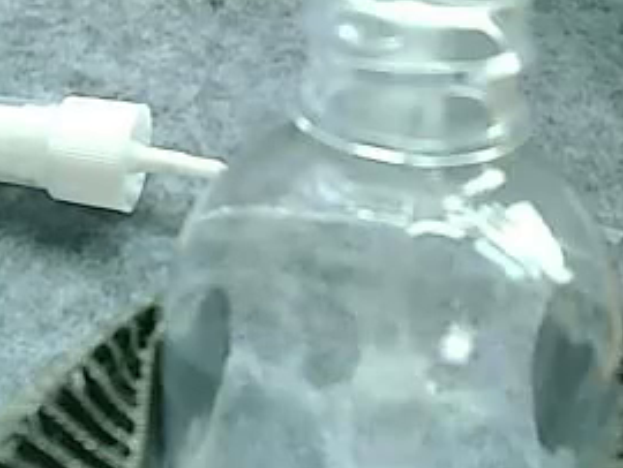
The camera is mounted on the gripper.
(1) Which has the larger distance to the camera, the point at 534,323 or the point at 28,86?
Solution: point at 28,86
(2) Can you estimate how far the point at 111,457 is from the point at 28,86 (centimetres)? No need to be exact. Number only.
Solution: 16
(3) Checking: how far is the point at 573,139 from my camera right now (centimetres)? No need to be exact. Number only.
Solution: 26
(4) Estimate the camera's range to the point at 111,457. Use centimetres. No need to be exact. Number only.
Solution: 10
